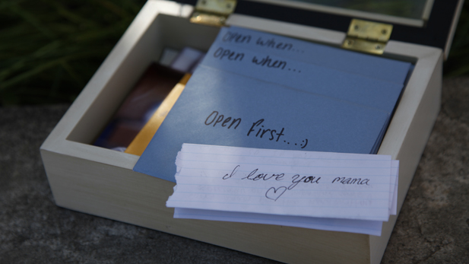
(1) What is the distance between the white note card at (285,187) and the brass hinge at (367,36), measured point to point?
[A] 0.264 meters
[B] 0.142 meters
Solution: [B] 0.142 meters
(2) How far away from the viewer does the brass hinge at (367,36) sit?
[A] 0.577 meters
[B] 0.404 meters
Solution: [B] 0.404 meters
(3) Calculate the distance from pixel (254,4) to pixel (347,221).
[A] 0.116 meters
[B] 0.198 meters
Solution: [B] 0.198 meters
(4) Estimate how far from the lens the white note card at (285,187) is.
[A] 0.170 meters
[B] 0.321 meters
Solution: [B] 0.321 meters
